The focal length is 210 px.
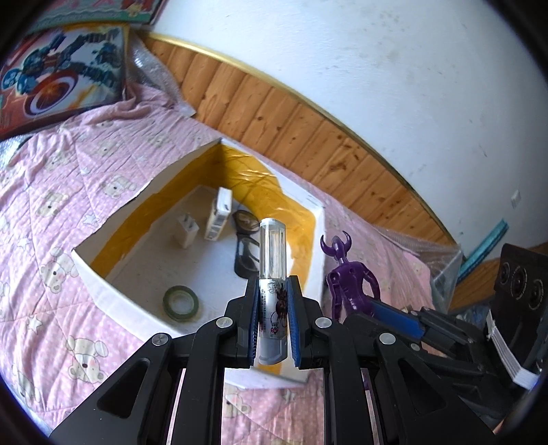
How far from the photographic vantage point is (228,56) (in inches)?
18.36

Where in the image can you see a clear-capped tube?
[272, 274]

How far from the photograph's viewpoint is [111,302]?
135 mm

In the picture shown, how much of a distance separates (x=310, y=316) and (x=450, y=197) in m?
0.94

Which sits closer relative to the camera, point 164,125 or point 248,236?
point 248,236

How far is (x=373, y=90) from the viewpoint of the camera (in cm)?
48.1

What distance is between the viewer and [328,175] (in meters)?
0.69

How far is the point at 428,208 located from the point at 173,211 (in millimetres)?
902

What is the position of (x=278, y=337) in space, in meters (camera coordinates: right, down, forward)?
(0.004, 0.058, 0.100)

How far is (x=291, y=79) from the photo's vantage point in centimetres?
50.4

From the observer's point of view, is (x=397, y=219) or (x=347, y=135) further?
(x=397, y=219)

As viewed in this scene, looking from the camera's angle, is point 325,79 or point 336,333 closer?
point 336,333

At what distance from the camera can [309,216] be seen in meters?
0.39

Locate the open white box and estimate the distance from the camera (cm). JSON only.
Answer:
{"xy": [112, 298], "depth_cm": 12.5}

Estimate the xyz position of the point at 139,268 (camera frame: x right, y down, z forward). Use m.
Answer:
(-0.178, 0.056, 0.245)

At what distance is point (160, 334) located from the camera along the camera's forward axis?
6.8cm

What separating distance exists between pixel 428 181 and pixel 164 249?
86.4 centimetres

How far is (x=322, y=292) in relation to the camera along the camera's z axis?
8.67 inches

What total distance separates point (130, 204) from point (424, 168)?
0.84 m
